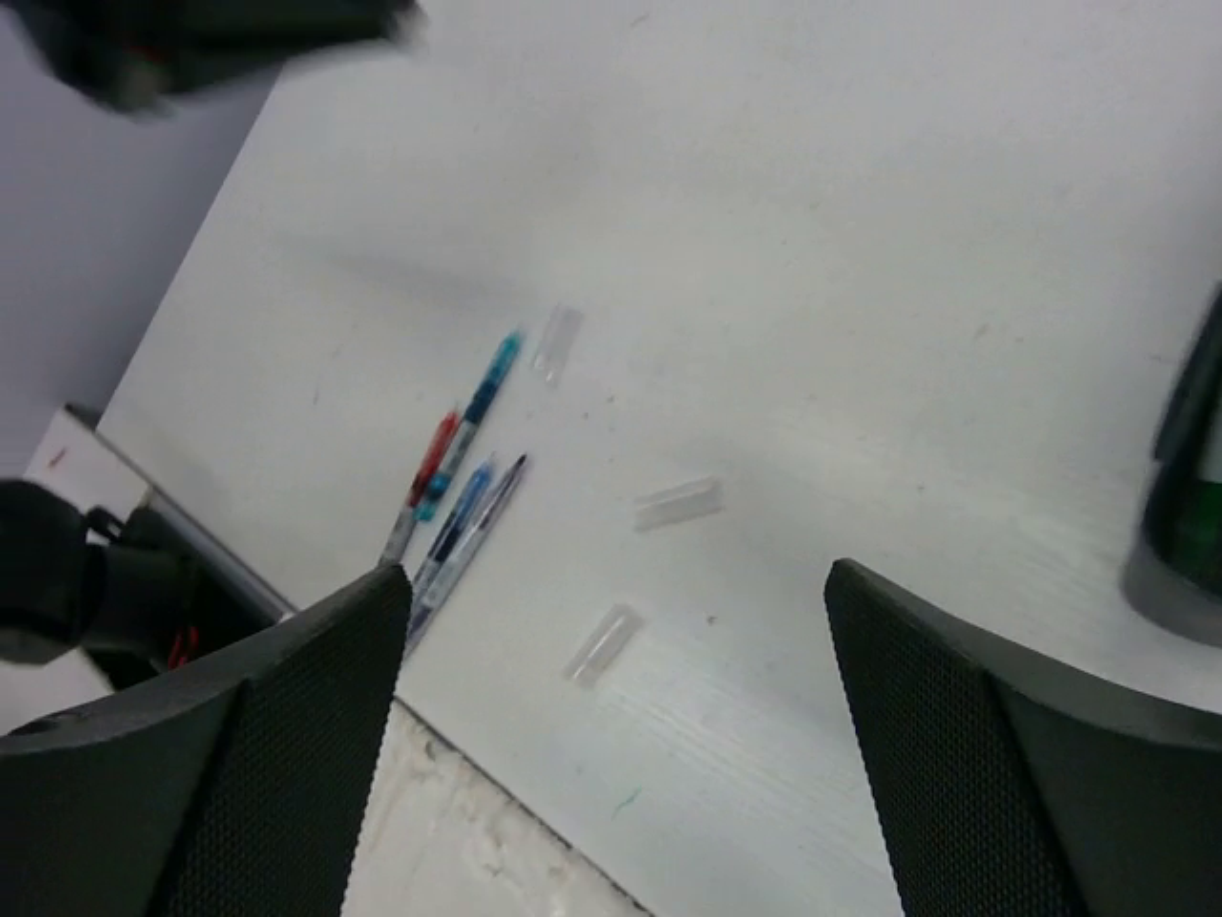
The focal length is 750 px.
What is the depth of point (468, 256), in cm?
46.1
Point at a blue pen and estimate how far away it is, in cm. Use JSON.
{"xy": [510, 344], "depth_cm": 41.7}
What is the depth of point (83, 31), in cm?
19.2
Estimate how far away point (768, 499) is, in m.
0.323
